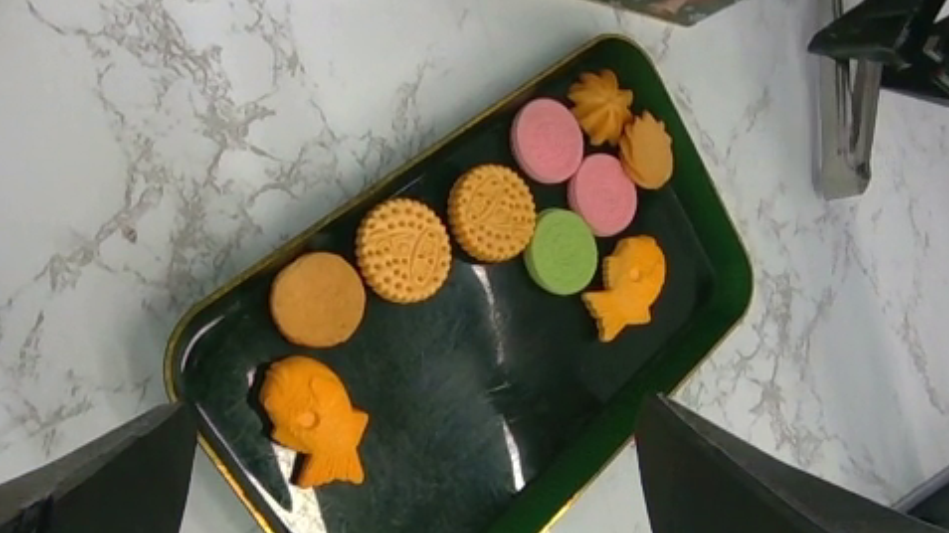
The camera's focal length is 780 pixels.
Determine if the end effector, advanced 0.4 m along its pointing direction, would still be short of the cookies. Answer yes or no. no
How big is the gap between the gripper tips and the black tray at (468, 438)? The gap is 0.235 m.
Relative to my fingertips, how far to the side is the cookies? Probably 0.036 m right.
